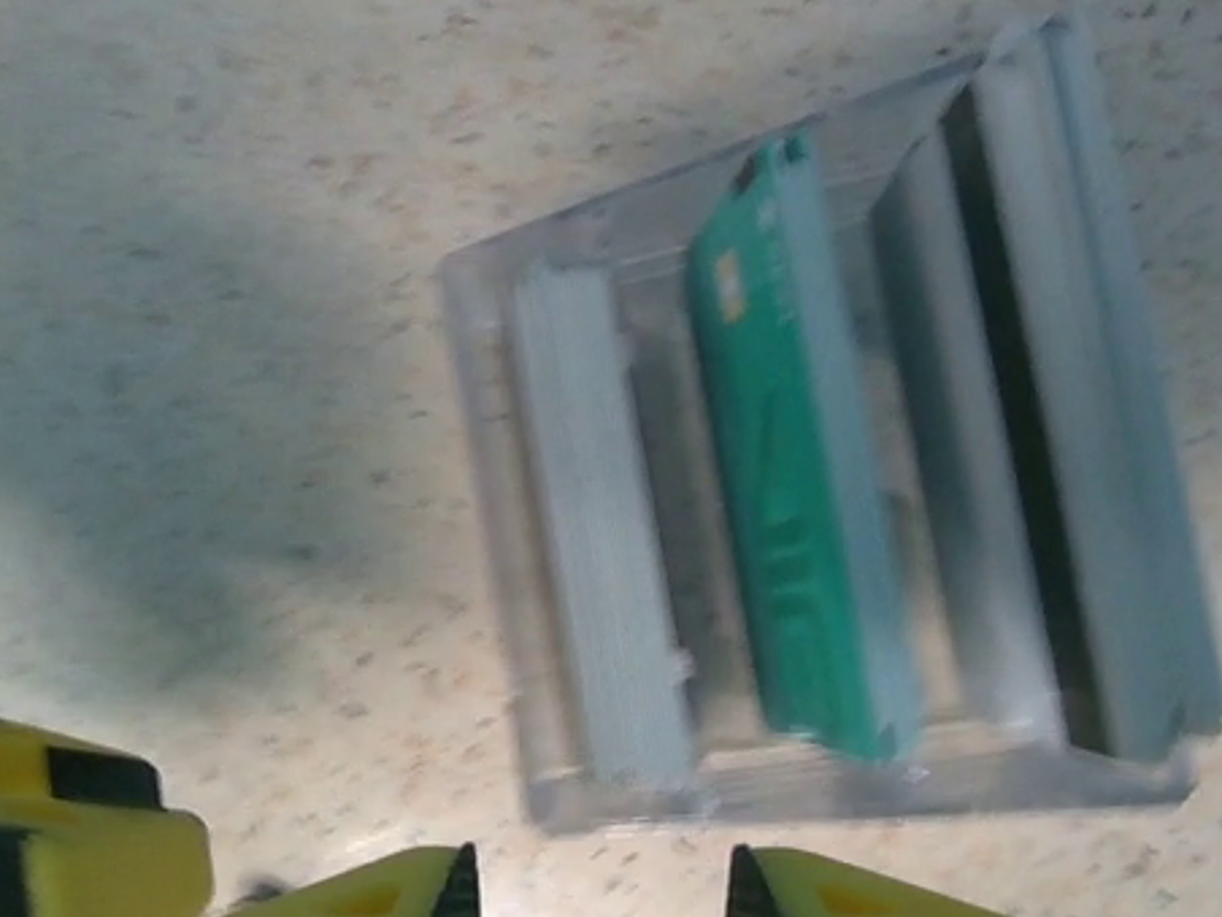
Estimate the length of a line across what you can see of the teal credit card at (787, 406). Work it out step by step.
Physical size ≈ 8.8 cm
Opposite edges: (744, 166), (851, 754)
Size in the image = √((851 − 744)² + (754 − 166)²) = 598 px
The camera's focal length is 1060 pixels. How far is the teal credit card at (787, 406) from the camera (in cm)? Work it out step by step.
Depth = focal length × physical size ÷ size in the image = 1060 × 8.8 ÷ 598 = 15.6 cm
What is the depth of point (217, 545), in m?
0.26
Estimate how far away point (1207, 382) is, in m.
0.19
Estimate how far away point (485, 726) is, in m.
0.23
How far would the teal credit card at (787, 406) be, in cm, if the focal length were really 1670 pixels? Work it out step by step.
Depth = focal length × physical size ÷ size in the image = 1670 × 8.8 ÷ 598 = 24.6 cm
